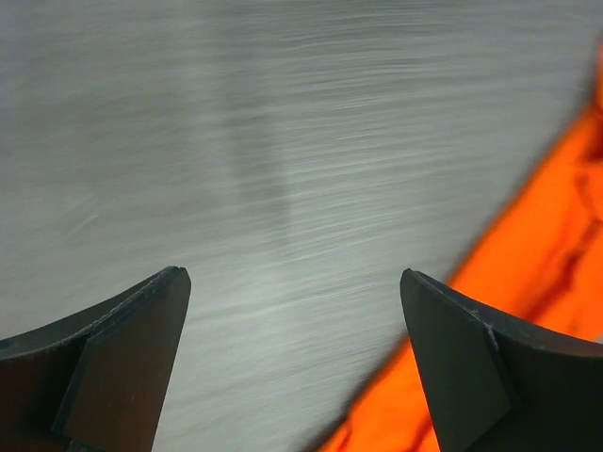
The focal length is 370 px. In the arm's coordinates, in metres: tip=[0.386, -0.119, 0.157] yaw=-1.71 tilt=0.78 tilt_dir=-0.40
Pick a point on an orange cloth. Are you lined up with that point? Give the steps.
Orange cloth: pixel (532, 267)
Where the gripper would land if lowered vertically: (249, 228)
Offset right in the image ≈ 0.270 m
Offset up in the image ≈ -0.045 m
Image right, in the arm's axes = (cos(yaw), sin(yaw)) = (cos(-1.71), sin(-1.71)) = (-0.139, -0.990)
Image up, in the arm's axes = (-sin(yaw), cos(yaw)) = (0.990, -0.139)
Move = offset right * image right + offset up * image up = 0.270 * (-0.139, -0.990) + (-0.045) * (0.990, -0.139) = (-0.082, -0.261) m
New position = tip + move = (0.386, -0.119) + (-0.082, -0.261) = (0.304, -0.380) m
Distance to move = sqrt((-0.082)^2 + (-0.261)^2) = 0.274 m
Lined up (within 0.02 m)? 0.274 >= 0.02, so no
